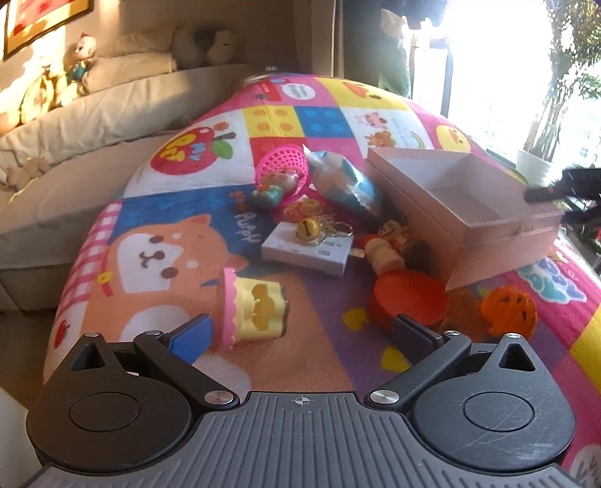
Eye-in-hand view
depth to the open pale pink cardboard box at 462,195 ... 383 mm
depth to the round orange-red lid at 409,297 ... 201 mm
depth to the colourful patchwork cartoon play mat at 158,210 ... 329 mm
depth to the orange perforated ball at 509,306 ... 178 mm
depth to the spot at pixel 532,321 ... 165 mm
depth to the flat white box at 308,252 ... 243 mm
